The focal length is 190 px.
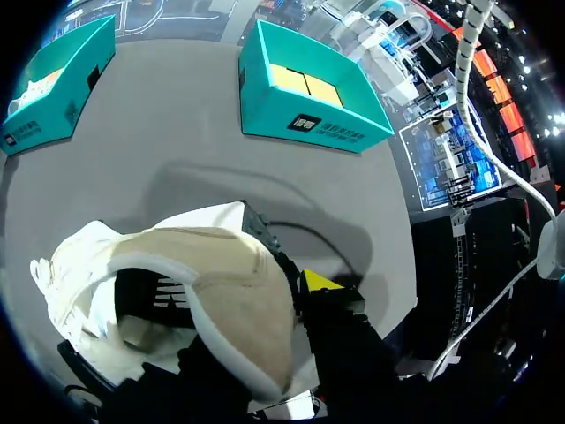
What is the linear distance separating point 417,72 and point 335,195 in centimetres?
603.5

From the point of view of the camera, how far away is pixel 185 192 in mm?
281

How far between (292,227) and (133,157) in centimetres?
33.1

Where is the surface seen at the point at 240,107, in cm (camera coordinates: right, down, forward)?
(-10.2, -21.4, 37.2)

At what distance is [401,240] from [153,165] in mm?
729

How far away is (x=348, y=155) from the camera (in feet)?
1.669

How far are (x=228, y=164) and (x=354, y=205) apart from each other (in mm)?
327

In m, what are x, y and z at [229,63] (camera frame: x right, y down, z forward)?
(-0.156, -0.381, 0.388)

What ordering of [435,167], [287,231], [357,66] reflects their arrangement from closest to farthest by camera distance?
[287,231]
[357,66]
[435,167]

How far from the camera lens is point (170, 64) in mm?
303

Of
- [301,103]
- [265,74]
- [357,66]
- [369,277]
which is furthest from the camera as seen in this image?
[357,66]

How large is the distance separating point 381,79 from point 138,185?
15.647ft

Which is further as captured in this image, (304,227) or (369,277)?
(369,277)

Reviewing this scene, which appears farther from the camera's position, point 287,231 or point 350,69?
point 350,69

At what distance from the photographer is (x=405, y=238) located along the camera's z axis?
58.1 centimetres

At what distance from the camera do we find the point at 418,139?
3323mm

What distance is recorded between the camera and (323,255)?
0.384 metres

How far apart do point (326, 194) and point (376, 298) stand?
33.2 cm

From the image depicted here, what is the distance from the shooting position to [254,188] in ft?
1.132

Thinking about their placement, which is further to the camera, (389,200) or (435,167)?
(435,167)

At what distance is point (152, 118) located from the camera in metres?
0.269

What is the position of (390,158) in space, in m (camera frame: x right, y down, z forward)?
(0.422, -0.180, 0.660)

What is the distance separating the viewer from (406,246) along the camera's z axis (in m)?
0.574
